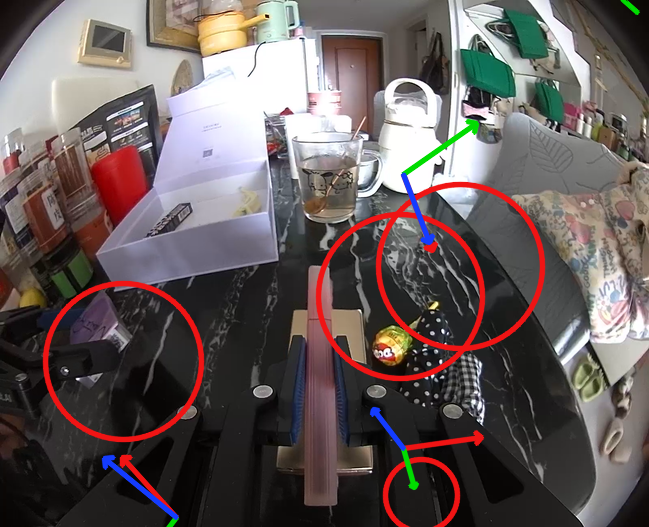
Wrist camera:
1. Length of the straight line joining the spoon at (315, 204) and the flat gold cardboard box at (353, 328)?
19.9 cm
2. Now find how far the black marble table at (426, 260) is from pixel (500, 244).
27.9 cm
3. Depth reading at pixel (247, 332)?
19.6 cm
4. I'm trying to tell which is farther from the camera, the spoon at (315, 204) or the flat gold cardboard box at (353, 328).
the spoon
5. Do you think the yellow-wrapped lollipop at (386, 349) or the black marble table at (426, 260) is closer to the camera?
the yellow-wrapped lollipop
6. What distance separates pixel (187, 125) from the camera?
41.6 cm
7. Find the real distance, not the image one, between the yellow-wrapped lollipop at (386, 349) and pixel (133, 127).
58.0 cm
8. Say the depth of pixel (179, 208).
35.3 cm
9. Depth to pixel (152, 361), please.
17.2 cm
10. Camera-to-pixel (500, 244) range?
39.3 cm
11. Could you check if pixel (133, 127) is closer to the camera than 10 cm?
no
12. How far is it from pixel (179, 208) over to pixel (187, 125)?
23.4 cm
